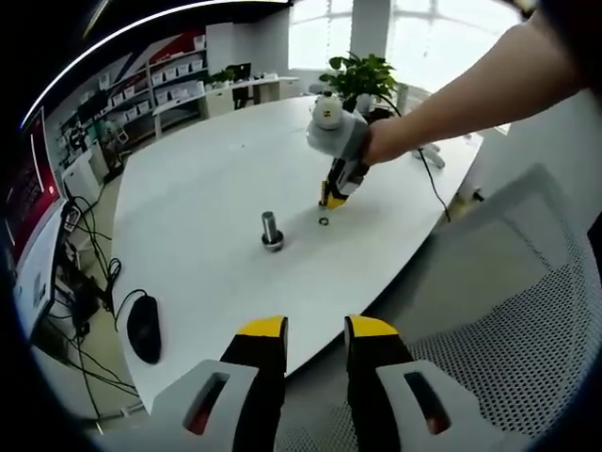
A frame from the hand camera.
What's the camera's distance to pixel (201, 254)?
30.8cm

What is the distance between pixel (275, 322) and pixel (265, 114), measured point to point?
102.8cm

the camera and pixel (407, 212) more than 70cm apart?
nope

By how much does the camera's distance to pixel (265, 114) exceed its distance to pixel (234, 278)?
59.3cm

